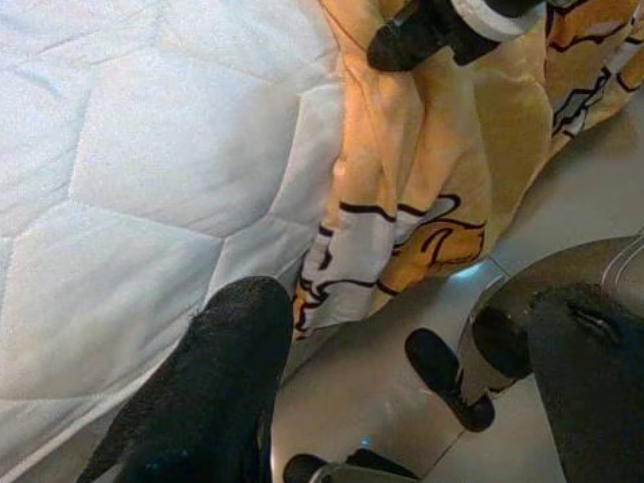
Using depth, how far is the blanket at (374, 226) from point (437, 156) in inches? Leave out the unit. 2.9
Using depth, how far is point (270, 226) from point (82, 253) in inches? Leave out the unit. 4.6
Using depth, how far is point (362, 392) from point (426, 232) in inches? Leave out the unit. 16.8
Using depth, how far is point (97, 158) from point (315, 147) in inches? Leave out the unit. 5.3
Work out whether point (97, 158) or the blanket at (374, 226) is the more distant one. blanket at (374, 226)
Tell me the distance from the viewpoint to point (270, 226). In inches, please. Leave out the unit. 14.9
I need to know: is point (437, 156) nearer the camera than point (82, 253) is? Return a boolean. false
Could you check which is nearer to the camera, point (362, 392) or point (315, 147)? point (315, 147)
